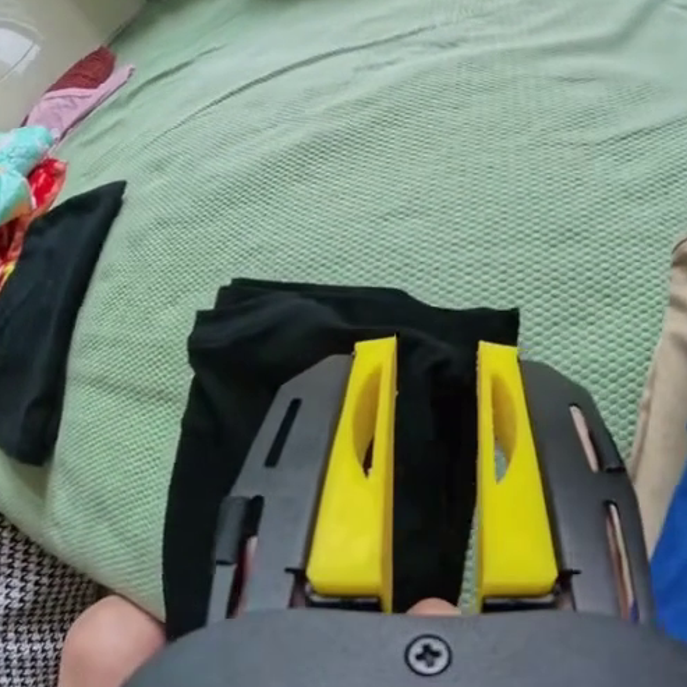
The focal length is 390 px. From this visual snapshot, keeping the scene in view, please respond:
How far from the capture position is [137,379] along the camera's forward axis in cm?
40.1

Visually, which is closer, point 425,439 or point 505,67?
point 425,439

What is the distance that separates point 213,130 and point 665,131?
1.869ft

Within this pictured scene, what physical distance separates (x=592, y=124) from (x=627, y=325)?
222 millimetres

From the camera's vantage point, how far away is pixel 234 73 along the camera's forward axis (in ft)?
1.941

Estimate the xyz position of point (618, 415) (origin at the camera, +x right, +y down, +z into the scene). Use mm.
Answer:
(177, 47, 207)

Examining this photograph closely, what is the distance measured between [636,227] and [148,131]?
755 mm

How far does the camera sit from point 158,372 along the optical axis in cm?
39.1

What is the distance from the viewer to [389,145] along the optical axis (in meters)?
0.375

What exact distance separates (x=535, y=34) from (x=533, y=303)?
0.430 m

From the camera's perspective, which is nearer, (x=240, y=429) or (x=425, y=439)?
(x=425, y=439)

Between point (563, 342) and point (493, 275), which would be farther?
point (493, 275)

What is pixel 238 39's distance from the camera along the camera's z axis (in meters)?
0.678

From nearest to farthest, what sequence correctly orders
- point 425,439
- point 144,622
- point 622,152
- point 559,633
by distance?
point 559,633 < point 425,439 < point 622,152 < point 144,622

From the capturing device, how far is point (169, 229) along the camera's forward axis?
1.510ft

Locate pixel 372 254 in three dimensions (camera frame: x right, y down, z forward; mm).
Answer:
(23, -76, 328)

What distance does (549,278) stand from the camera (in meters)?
0.256

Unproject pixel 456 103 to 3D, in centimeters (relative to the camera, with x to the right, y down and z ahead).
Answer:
(10.9, -26.2, 36.5)

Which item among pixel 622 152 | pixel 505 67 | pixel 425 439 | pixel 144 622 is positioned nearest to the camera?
pixel 425 439

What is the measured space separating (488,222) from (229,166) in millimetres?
334

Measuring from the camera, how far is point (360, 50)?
49.4 centimetres

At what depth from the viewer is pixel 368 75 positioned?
44.5cm

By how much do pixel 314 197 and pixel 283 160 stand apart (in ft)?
0.255
